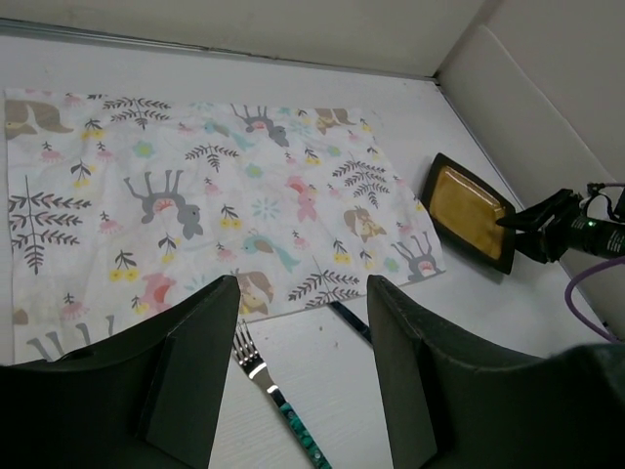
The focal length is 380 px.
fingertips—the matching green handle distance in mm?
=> 298 mm
